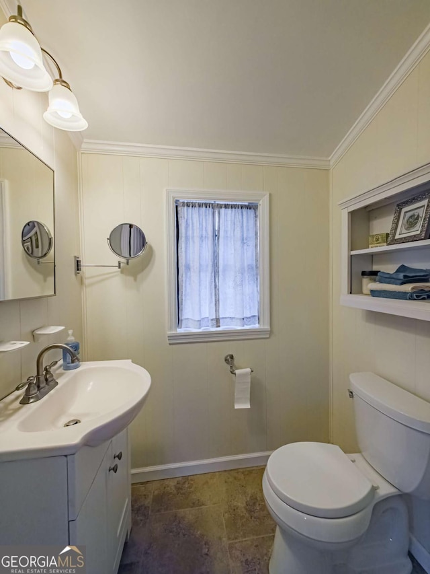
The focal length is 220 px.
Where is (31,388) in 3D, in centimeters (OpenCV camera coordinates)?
(-68, 37, 80)

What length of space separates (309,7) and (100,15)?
82 centimetres

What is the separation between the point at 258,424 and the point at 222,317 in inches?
32.8

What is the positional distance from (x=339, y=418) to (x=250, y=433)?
2.15 ft

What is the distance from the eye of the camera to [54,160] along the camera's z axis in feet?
3.65

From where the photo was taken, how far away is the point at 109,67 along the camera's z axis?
1020mm

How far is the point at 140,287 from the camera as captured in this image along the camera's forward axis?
4.76 feet

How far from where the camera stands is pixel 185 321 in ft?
5.06

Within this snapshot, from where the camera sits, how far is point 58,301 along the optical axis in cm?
113

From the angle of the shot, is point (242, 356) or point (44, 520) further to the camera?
point (242, 356)

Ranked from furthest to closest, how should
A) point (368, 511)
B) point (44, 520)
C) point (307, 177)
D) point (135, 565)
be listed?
1. point (307, 177)
2. point (135, 565)
3. point (368, 511)
4. point (44, 520)

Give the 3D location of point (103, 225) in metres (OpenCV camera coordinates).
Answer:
(-0.72, -0.40, 1.41)

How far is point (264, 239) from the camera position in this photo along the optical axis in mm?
1544

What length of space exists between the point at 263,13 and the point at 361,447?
2017 millimetres

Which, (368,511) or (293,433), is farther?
(293,433)

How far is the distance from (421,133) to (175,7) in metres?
1.20

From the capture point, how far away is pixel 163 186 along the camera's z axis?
1451mm

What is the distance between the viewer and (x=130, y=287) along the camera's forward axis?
4.73ft

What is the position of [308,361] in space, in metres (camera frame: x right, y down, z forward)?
(0.70, 0.56, 1.64)

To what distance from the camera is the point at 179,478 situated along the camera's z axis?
4.95 feet

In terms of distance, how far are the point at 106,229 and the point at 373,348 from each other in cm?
183

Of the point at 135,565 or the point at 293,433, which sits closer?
the point at 135,565

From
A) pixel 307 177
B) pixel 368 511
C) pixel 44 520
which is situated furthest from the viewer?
pixel 307 177
